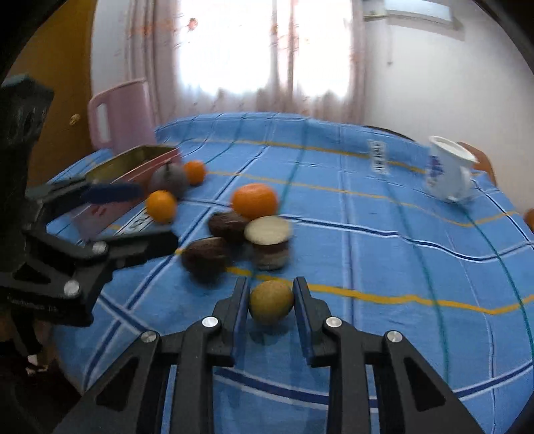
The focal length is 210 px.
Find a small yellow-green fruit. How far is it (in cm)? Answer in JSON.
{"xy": [271, 301], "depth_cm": 10.5}
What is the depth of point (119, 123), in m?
0.374
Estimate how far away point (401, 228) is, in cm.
19.5
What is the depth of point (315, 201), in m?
0.236
